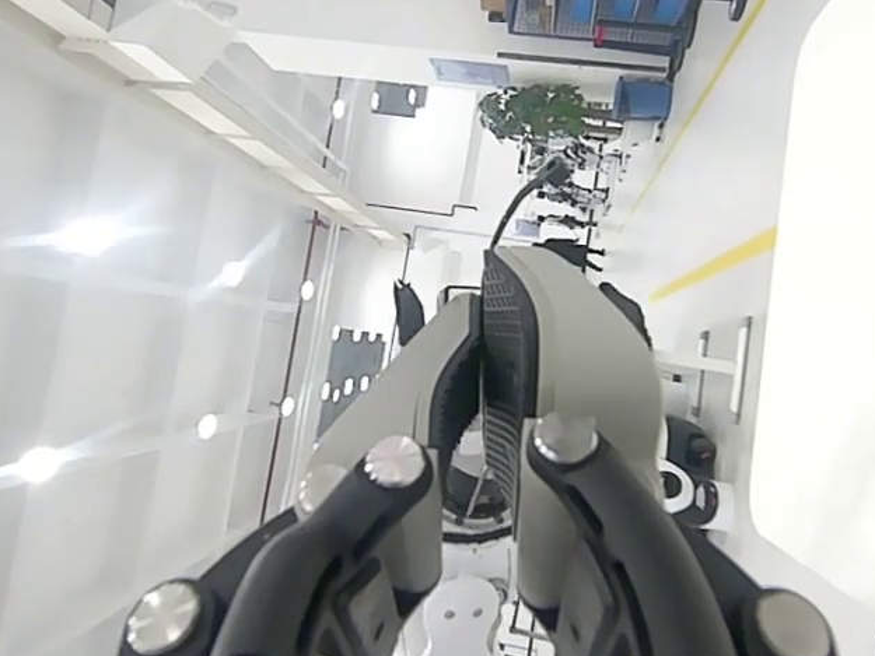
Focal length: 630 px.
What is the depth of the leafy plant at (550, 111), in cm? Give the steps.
Real size ≈ 104.2 cm
Edges: (479, 111), (590, 111)
Apparent size = 590 - 479 = 111 px
Distance from the camera = focal length * real size / apparent size = 630 * 104.2 / 111 = 591.4 cm
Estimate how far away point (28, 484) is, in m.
5.248
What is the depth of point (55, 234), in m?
5.344
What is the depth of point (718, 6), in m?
4.146
